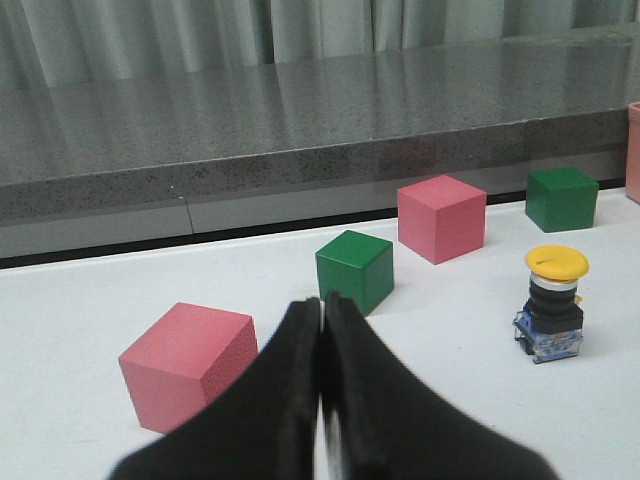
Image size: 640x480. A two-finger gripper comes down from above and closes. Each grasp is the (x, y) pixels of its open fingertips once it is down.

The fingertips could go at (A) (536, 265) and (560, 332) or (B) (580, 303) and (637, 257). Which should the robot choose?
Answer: A

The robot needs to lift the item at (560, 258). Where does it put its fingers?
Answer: [[505, 288], [602, 304]]

